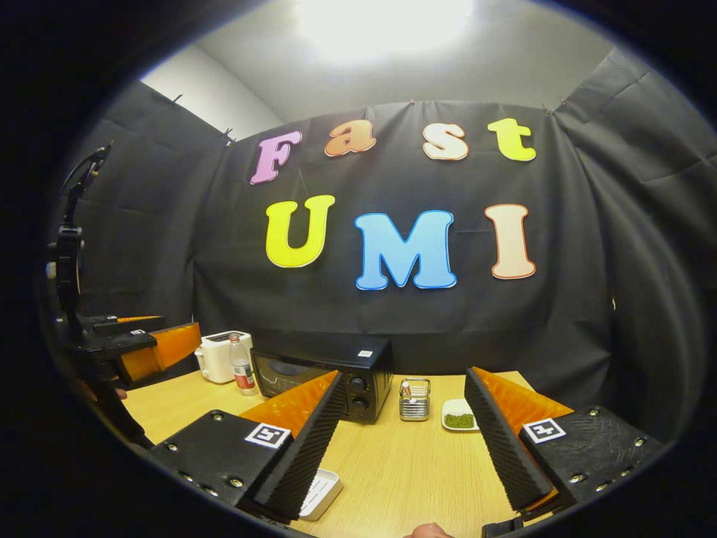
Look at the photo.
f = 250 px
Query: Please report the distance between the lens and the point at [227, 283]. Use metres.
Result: 0.992 metres
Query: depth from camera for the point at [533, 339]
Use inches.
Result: 24.3 inches
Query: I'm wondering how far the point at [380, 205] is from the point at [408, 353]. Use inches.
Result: 23.5 inches
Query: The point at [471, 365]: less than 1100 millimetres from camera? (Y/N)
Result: Y
